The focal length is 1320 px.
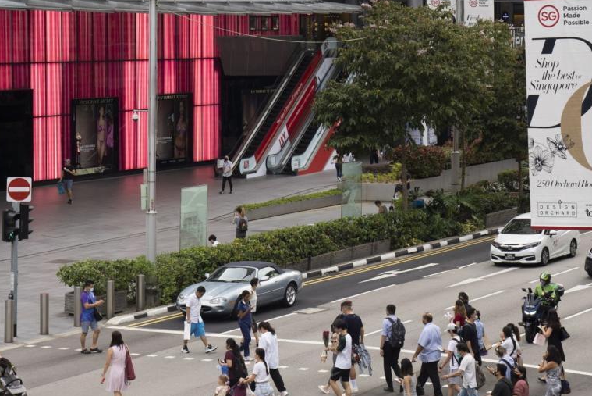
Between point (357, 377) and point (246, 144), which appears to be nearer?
point (357, 377)

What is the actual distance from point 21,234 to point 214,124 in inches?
1423

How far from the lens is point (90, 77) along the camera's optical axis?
58.2 m

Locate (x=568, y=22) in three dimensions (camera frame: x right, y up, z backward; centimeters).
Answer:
(342, 220, -1665)

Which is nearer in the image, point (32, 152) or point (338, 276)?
point (338, 276)

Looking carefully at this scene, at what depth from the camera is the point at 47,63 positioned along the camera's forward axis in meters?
55.8

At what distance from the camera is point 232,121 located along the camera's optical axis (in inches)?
2681

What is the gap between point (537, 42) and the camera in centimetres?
1681

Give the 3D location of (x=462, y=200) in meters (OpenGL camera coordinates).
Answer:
(5.83, -0.08, -46.19)

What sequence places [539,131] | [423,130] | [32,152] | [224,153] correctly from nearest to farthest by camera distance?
[539,131], [423,130], [32,152], [224,153]

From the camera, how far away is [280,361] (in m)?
27.1

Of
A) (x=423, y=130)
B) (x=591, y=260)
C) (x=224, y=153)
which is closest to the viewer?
(x=591, y=260)

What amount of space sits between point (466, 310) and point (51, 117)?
34584mm

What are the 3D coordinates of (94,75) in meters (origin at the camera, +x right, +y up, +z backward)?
(-8.95, 5.45, -58.52)

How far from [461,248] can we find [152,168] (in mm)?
13688

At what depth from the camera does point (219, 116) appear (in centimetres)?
6646

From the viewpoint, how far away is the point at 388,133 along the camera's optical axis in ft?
143

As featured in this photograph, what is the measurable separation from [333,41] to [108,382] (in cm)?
4856

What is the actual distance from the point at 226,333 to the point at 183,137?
116 ft

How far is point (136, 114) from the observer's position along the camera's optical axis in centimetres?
5887

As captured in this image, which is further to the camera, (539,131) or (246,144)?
(246,144)

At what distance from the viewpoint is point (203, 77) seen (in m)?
65.2

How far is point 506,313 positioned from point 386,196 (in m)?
21.9
